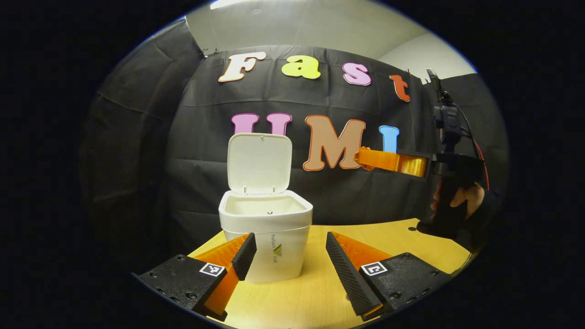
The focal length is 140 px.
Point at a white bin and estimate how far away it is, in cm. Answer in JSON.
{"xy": [263, 209], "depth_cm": 41.8}
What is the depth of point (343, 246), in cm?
10.6
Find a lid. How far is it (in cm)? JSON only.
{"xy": [258, 151], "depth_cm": 39.7}
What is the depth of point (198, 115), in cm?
66.3
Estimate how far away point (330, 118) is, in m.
0.68
